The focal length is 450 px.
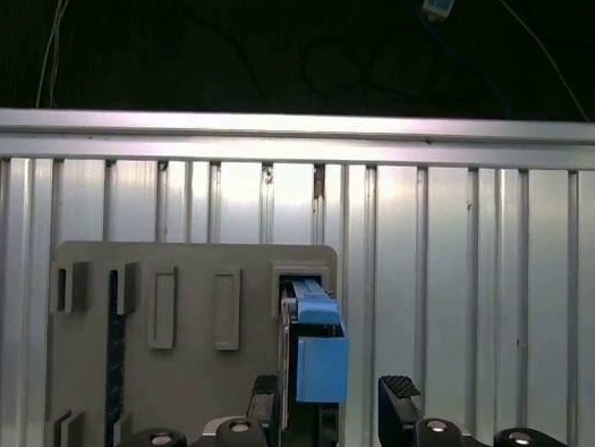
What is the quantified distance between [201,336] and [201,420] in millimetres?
61

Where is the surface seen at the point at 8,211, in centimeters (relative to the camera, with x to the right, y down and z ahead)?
(-22.0, -0.9, 34.1)

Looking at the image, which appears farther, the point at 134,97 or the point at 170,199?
the point at 134,97

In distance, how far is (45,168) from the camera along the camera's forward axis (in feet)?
1.115

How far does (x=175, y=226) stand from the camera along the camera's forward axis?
341 millimetres

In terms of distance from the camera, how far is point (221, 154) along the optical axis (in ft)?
1.128

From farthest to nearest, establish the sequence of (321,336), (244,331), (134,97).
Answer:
(134,97)
(244,331)
(321,336)

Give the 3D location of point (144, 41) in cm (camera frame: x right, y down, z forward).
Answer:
(-40.6, -48.3, 118.6)

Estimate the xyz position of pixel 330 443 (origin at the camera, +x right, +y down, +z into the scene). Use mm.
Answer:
(14, 91, 186)

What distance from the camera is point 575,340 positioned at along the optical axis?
34.5 cm

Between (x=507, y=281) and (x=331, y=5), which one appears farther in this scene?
(x=331, y=5)

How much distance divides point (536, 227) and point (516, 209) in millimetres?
21

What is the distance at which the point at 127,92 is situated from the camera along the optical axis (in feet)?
3.875

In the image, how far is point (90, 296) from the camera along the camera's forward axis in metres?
0.328

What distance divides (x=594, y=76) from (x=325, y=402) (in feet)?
4.524

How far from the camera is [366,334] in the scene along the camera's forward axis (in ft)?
1.125

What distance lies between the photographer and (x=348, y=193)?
1.134 ft

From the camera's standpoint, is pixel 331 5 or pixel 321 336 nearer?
pixel 321 336

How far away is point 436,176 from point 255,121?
146 mm

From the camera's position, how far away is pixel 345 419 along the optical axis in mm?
338

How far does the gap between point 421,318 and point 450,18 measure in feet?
3.628

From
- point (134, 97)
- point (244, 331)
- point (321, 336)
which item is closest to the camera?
point (321, 336)

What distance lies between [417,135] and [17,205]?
310 mm
